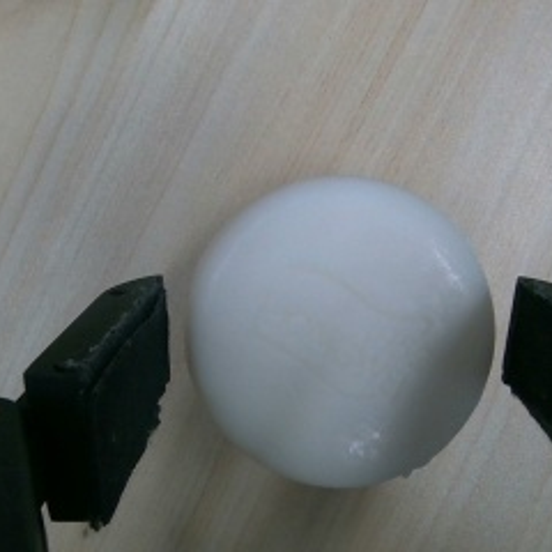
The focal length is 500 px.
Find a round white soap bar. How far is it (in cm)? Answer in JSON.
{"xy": [343, 313], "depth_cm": 8.2}
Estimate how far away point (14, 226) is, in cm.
13.2
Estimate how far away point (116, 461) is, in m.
0.072
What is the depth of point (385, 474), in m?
0.101
